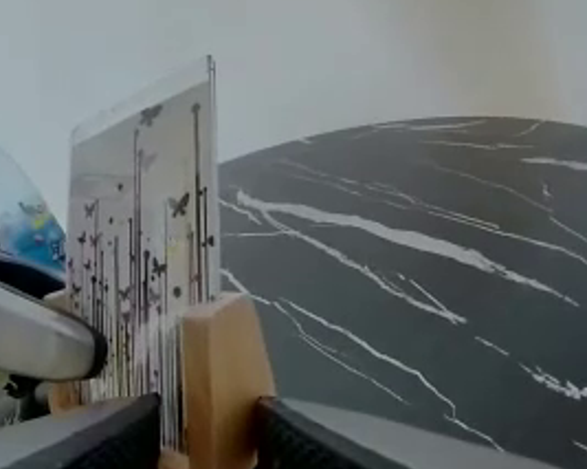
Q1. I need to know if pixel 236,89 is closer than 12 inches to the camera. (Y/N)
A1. N

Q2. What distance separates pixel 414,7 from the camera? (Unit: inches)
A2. It's roughly 15.0 inches from the lens.

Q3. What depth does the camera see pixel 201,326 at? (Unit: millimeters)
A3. Roughly 98 millimeters from the viewpoint.

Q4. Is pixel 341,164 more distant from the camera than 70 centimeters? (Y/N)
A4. N

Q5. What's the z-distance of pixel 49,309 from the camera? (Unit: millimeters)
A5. Pixel 49,309 sits about 105 millimeters away.

